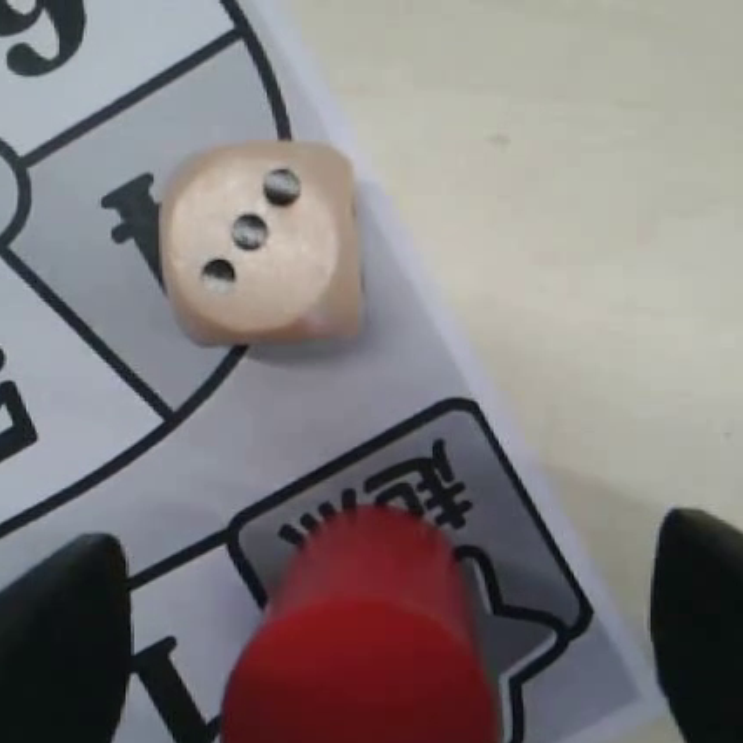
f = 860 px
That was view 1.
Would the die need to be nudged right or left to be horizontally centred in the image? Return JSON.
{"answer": "right"}
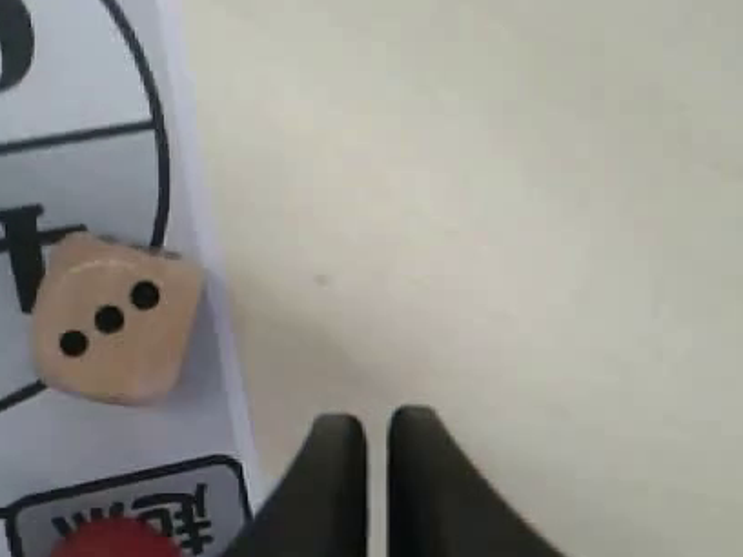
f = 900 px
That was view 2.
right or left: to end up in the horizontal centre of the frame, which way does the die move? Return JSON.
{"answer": "right"}
